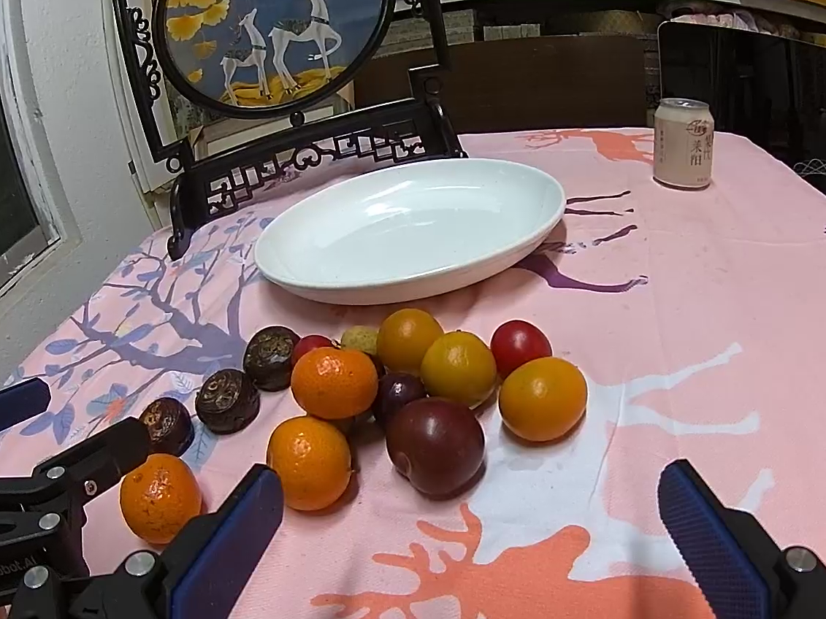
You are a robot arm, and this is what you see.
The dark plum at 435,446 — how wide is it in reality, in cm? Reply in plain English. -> Probably around 3.9 centimeters.
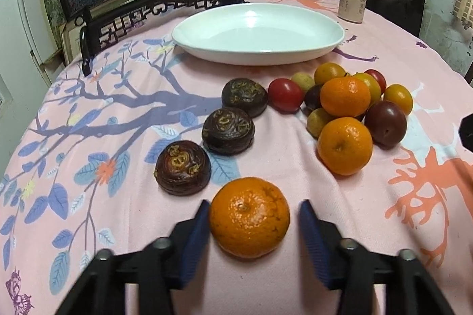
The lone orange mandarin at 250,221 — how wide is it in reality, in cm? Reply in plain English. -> Probably around 4.2 centimeters.
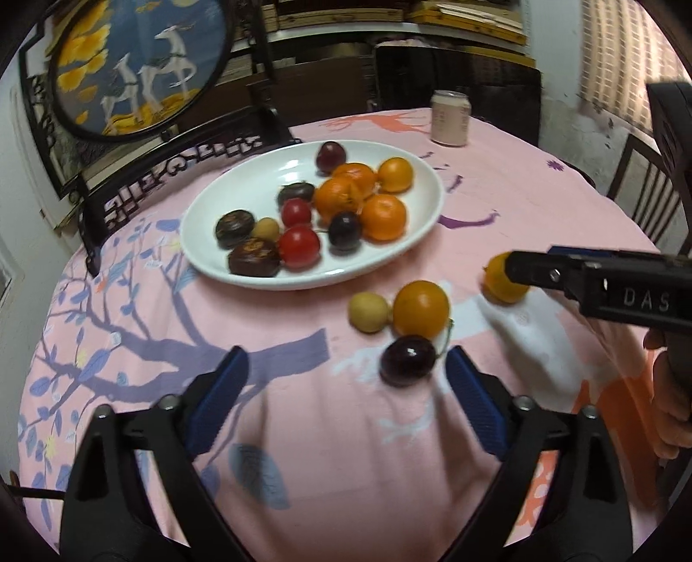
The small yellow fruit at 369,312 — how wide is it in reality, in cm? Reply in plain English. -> Probably around 2.6 centimeters.
